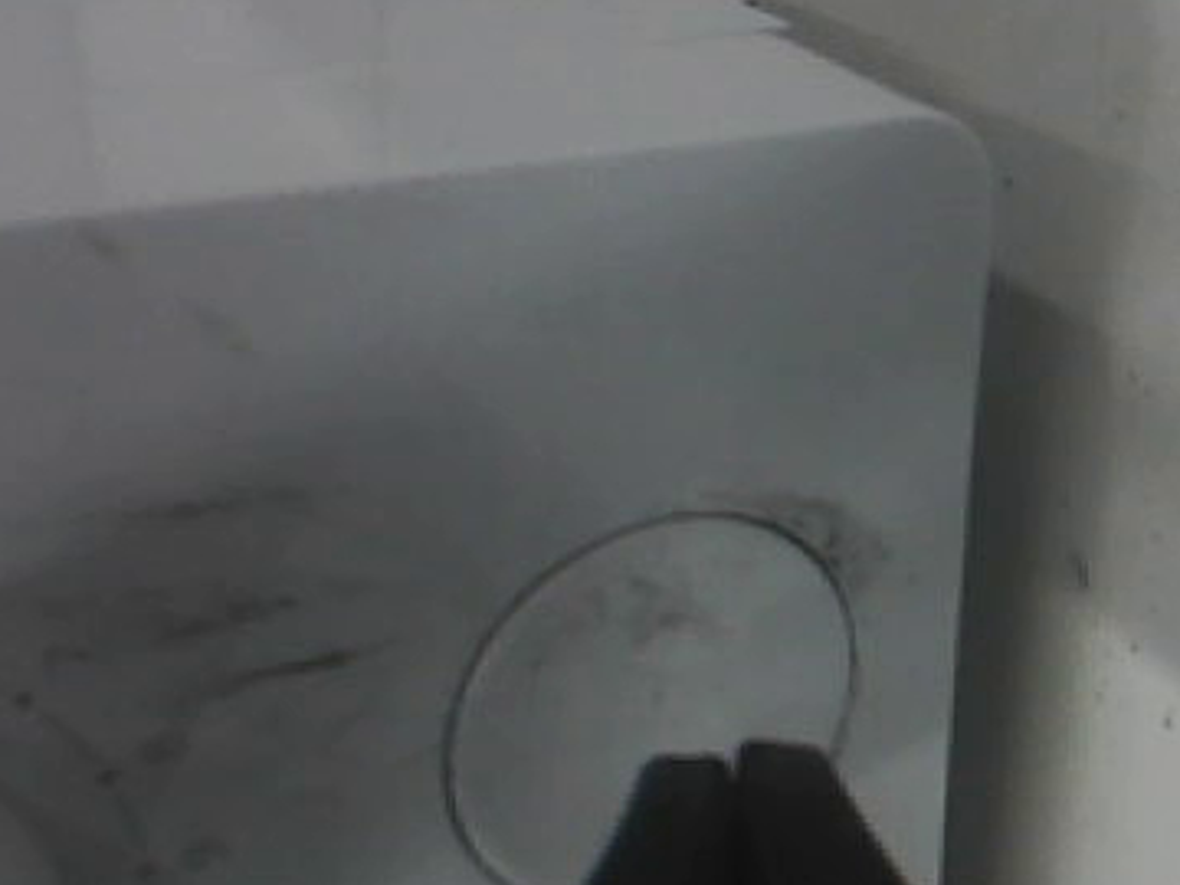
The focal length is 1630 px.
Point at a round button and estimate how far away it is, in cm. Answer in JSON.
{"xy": [630, 657], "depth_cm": 13.0}
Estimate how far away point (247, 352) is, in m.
0.107
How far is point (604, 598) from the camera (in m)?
0.127
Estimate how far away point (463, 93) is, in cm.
12.8
